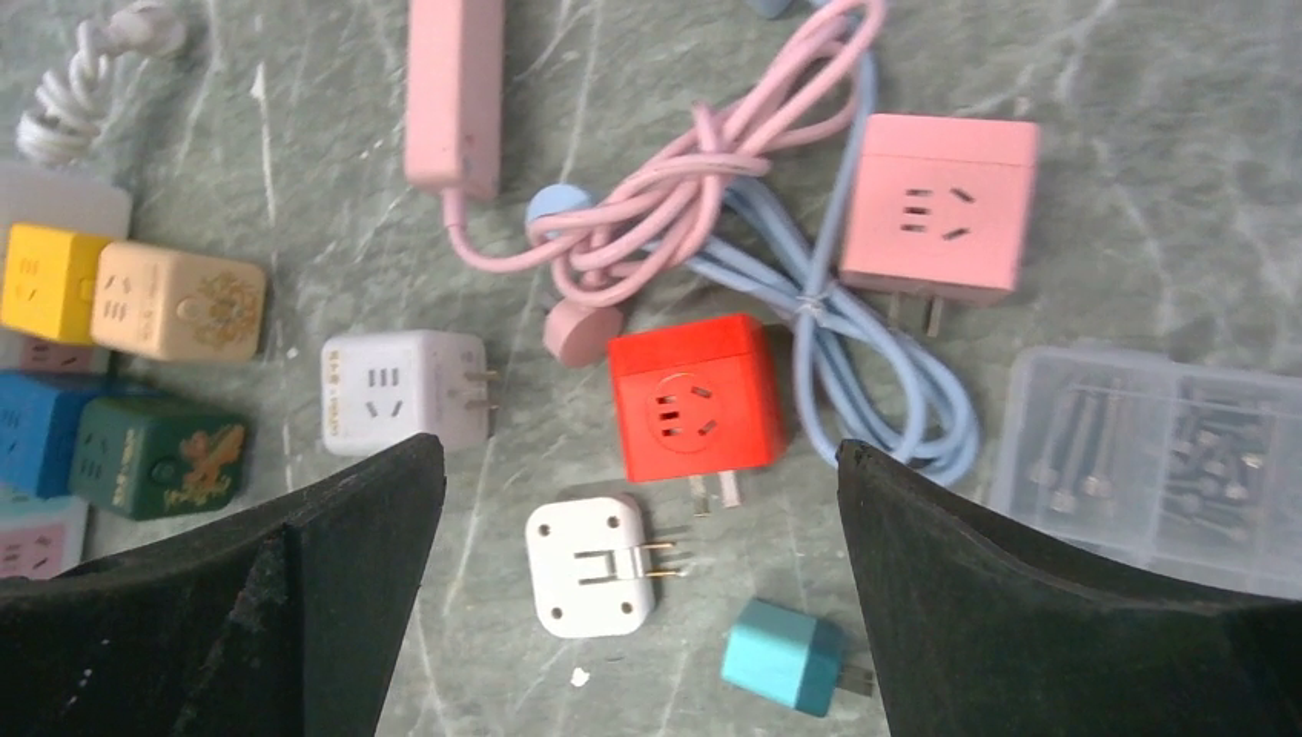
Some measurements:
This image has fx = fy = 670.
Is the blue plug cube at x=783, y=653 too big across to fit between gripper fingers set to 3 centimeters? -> Yes.
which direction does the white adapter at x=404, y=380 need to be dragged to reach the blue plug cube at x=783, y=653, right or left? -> Right.
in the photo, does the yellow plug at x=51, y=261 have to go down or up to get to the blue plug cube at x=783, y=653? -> Down.
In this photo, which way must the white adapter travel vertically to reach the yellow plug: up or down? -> Up.
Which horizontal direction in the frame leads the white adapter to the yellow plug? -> Left.
